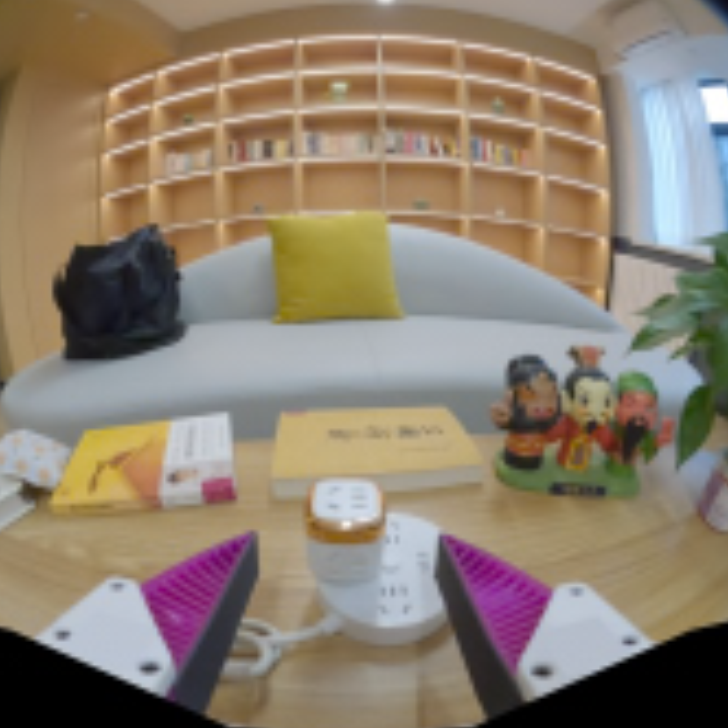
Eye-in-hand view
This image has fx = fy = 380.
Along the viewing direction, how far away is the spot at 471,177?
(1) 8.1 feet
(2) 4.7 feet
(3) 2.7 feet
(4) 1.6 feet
1

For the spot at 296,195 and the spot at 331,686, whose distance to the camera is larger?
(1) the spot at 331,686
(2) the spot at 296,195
2

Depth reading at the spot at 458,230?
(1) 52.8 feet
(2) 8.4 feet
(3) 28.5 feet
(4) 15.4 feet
2

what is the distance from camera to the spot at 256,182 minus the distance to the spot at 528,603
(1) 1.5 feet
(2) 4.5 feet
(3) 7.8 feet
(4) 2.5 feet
3

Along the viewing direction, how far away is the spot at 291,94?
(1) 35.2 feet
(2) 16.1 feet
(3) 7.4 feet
3

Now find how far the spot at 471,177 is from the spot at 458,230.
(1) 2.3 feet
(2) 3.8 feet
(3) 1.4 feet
3

